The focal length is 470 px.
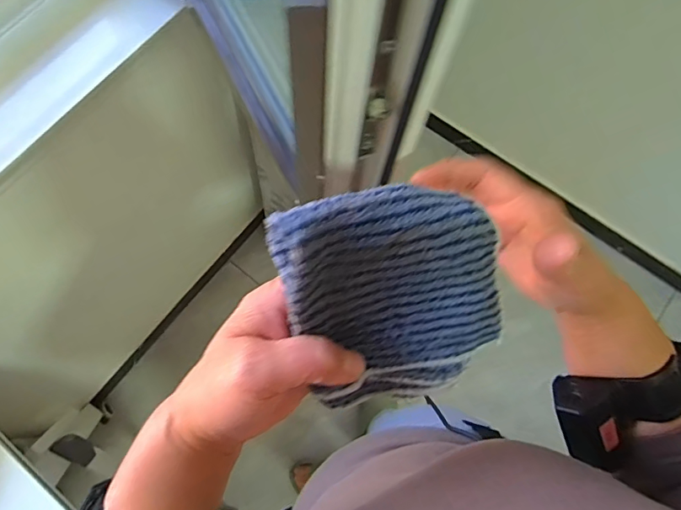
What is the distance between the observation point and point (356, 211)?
20.5cm

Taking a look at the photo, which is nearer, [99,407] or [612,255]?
[99,407]

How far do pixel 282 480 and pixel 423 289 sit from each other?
49.31 inches

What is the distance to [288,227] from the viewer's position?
195 mm

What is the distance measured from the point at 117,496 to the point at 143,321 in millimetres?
1095

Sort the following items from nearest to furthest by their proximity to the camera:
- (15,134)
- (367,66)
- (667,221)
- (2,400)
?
(367,66) → (15,134) → (2,400) → (667,221)

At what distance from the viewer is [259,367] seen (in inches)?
7.95

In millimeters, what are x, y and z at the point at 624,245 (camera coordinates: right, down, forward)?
(914, -31, 1570)

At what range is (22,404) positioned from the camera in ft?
3.475

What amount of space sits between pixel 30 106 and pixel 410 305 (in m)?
0.700

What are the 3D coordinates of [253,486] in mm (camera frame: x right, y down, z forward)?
(-242, 641, 1290)

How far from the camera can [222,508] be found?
1.276 metres

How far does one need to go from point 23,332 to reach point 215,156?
554 millimetres

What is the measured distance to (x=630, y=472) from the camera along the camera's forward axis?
13.19 inches

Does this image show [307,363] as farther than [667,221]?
No

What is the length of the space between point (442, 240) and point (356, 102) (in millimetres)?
98

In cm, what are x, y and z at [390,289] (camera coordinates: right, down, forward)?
(2.4, 1.7, 22.8)

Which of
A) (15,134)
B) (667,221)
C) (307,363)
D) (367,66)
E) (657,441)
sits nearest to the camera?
(307,363)

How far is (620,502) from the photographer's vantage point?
23.6cm

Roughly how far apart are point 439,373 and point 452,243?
75 millimetres

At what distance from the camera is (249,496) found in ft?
4.222

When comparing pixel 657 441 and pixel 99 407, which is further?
pixel 99 407

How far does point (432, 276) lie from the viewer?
0.748ft
